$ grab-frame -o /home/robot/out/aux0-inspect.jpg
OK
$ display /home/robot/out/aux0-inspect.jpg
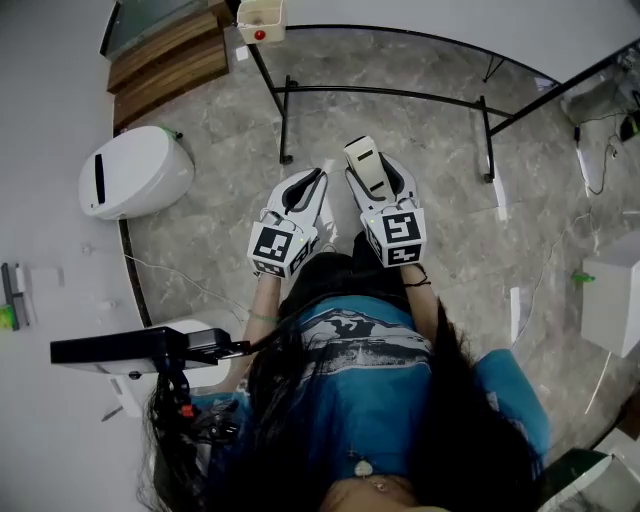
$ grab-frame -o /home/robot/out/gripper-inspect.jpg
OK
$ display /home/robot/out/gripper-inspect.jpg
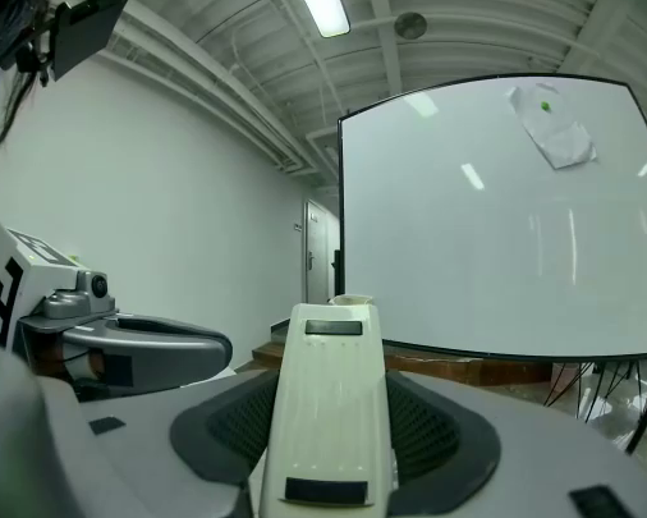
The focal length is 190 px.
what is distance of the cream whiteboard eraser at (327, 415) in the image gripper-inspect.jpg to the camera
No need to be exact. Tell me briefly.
I'd estimate 3 in.
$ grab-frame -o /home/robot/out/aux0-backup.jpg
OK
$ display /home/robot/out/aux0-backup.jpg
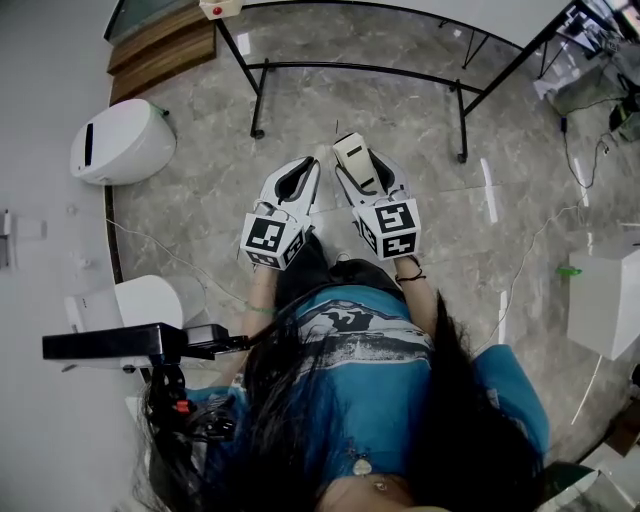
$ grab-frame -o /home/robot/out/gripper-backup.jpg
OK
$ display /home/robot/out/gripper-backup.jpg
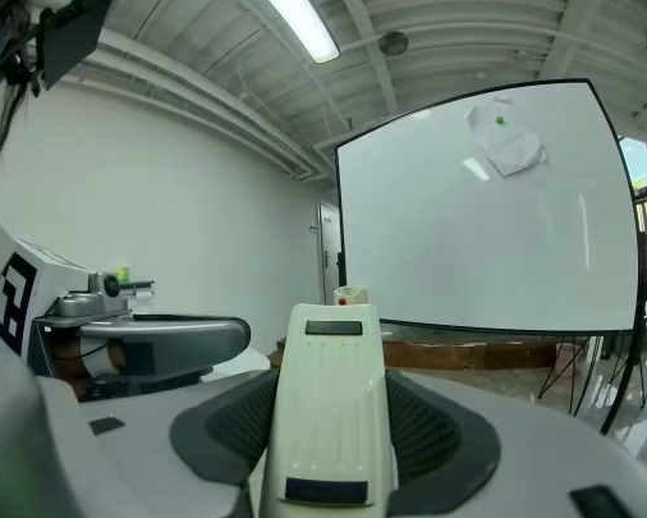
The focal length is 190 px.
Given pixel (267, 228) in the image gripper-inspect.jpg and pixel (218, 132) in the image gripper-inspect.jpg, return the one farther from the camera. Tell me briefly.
I think pixel (267, 228) in the image gripper-inspect.jpg.
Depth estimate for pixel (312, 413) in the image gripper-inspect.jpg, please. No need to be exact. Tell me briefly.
It's roughly 3 in from the lens.
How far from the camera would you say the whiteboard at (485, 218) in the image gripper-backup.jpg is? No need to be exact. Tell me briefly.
The camera is 21 in from the whiteboard at (485, 218) in the image gripper-backup.jpg.
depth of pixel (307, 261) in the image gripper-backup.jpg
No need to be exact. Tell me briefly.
122 in or so.
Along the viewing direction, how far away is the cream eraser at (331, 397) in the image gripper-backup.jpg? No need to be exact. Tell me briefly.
I'd estimate 3 in.
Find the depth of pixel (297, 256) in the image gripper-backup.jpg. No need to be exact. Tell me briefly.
Maybe 113 in.
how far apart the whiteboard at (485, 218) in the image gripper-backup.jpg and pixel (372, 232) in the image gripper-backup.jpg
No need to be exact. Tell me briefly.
Approximately 18 in.
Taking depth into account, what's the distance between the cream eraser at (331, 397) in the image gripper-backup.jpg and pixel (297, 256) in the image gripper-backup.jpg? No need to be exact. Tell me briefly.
That's roughly 111 in.
